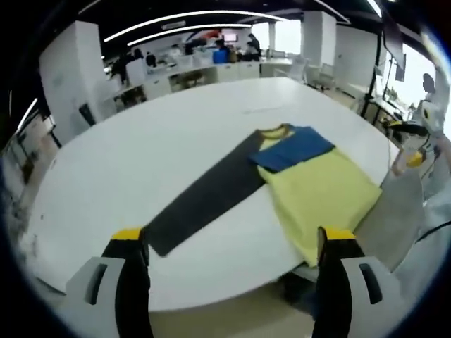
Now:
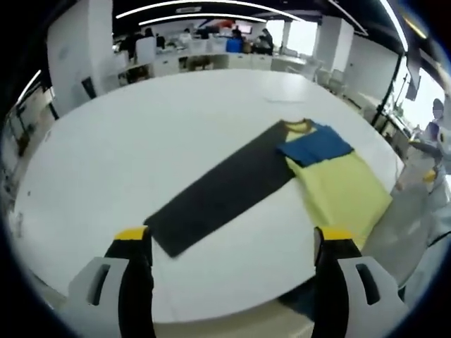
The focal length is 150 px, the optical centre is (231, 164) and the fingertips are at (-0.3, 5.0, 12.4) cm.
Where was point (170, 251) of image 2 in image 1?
[161, 251]
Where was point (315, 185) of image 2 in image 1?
[284, 190]
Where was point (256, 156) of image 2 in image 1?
[230, 168]
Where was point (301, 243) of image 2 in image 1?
[275, 243]
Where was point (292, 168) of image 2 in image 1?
[262, 176]
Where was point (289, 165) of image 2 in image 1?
[260, 173]
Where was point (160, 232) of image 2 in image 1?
[154, 238]
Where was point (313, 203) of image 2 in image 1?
[282, 207]
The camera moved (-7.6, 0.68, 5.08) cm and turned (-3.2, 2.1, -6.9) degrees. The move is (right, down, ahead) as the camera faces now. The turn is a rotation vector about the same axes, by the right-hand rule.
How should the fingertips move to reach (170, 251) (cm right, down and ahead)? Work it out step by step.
Match in image 1: (161, 251)
Lens distortion: too large to triangulate
Depth by eye ≈ 19.8 cm
Right of the camera ≈ -9.9 cm
Down from the camera ≈ 14.0 cm
Offset = (right, down, depth) - fingertips = (-9.9, 14.0, 19.8) - (-0.3, 5.0, 12.4) = (-9.6, 9.0, 7.4) cm
Between the fingers? no
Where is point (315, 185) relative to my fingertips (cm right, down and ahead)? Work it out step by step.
Match in image 1: (284, 190)
Lens distortion: too large to triangulate
Depth by eye ≈ 29.5 cm
Right of the camera ≈ 18.7 cm
Down from the camera ≈ 4.7 cm
Offset = (right, down, depth) - fingertips = (18.7, 4.7, 29.5) - (-0.3, 5.0, 12.4) = (19.0, -0.3, 17.1) cm
Between the fingers? no
